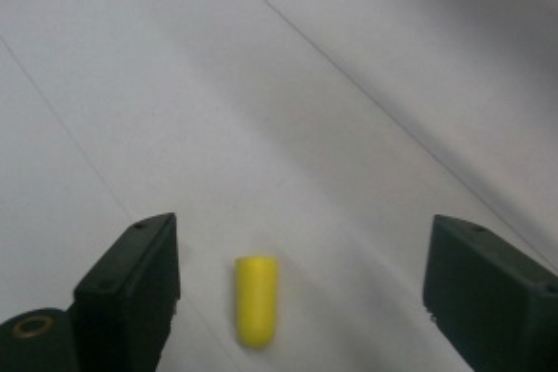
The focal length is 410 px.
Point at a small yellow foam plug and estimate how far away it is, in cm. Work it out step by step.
Pixel: (255, 268)
Edge pixels: (257, 257), (257, 348)
Size in the image = 348 - 257 = 91 px
Actual size ≈ 2.5 cm
Distance from the camera = focal length · actual size / size in the image = 410 · 2.5 / 91 = 11.3 cm
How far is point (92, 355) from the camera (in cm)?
6.7
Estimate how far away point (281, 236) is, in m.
0.132
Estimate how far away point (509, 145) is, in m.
0.139
